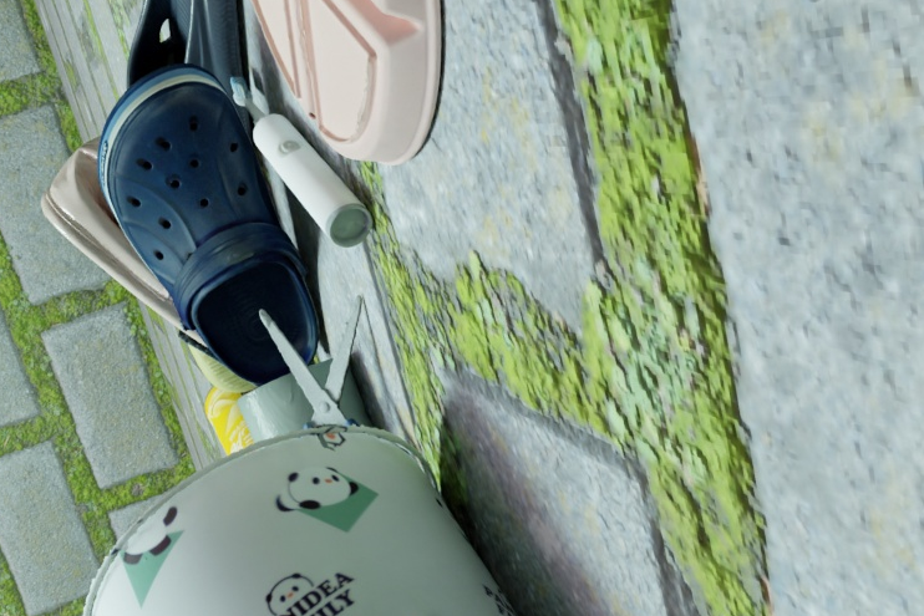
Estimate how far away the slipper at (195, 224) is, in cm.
78.2
